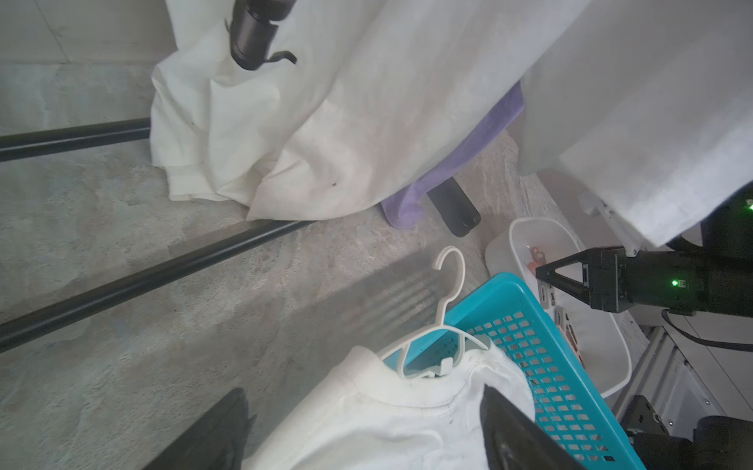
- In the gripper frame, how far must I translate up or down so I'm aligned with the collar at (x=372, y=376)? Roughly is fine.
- Down: 6 cm.
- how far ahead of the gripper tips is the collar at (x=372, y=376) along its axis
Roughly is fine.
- Approx. 6 cm.
